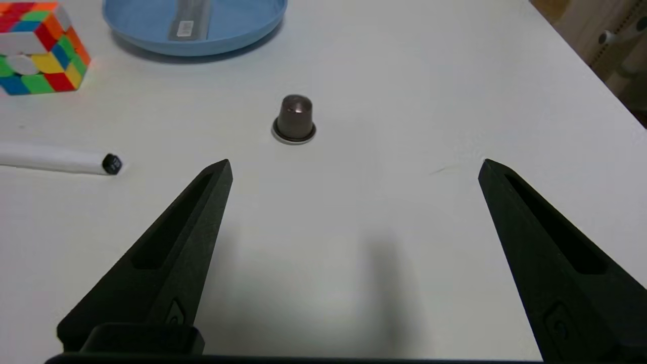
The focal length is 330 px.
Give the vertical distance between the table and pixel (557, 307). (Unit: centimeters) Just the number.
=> 11.5
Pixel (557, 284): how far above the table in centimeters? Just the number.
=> 11.8
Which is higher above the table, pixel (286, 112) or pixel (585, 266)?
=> pixel (585, 266)
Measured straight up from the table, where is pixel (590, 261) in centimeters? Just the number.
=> 12.1
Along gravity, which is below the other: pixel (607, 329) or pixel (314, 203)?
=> pixel (314, 203)
